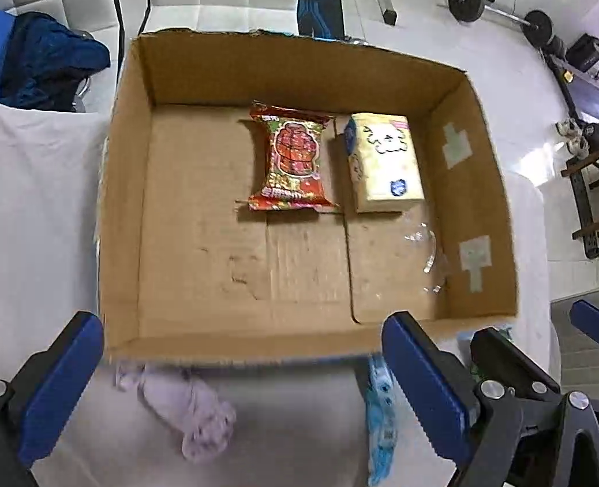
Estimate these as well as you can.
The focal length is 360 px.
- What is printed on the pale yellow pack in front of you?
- It has a simple cartoon face drawn in dark lines and a small blue emblem.
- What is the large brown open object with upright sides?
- A cardboard box
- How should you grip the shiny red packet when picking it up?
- Close your fingers gently around its middle so you don't crush the contents or burst the wrapper.
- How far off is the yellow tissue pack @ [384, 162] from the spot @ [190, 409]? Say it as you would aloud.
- Twelve inches.
